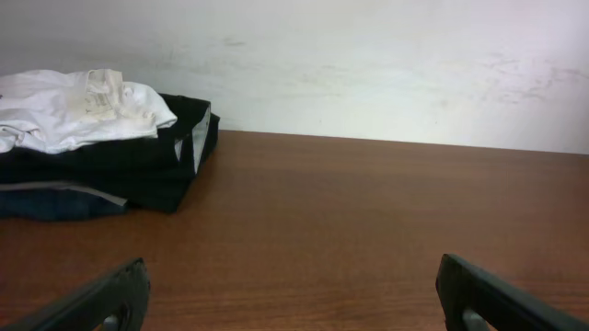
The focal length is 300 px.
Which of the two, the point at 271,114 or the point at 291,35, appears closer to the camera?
the point at 291,35

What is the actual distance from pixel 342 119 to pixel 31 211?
0.520 metres

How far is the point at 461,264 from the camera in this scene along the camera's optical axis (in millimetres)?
83

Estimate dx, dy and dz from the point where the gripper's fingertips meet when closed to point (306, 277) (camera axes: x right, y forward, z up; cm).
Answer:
(1.2, 21.8, -8.3)

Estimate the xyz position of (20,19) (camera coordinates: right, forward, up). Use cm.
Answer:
(-44.5, 48.0, 23.7)

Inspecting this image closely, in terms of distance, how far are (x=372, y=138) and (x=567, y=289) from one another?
16.06 inches

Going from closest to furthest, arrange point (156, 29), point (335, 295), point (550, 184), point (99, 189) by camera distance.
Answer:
point (335, 295), point (99, 189), point (156, 29), point (550, 184)

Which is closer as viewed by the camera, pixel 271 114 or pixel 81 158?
pixel 81 158

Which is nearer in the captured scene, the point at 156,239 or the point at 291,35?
the point at 156,239

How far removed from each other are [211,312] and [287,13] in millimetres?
481

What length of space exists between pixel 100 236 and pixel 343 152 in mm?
423

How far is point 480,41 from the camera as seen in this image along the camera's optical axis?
0.592m

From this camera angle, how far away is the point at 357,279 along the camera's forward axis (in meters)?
0.319

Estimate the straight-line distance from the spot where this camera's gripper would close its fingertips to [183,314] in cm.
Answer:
21.4

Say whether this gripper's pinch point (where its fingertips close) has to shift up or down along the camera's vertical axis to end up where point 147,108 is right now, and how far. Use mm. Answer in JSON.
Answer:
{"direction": "up", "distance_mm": 110}

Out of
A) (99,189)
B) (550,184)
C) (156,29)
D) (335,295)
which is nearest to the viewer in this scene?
(335,295)

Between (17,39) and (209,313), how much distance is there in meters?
0.563

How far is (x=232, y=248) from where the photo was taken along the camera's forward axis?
1.101ft

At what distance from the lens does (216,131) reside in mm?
556

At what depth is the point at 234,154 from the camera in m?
0.530

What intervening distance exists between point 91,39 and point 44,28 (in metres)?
0.069

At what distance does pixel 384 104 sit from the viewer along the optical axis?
2.066ft

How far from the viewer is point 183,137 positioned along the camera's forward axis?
14.91 inches

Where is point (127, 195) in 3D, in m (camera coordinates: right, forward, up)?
(-0.197, 0.348, -0.034)

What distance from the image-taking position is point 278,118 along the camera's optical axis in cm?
61.5

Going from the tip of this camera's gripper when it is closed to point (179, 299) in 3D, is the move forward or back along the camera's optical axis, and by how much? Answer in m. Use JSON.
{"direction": "forward", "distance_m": 0.177}

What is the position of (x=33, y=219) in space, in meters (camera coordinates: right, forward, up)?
(-0.295, 0.333, -0.060)
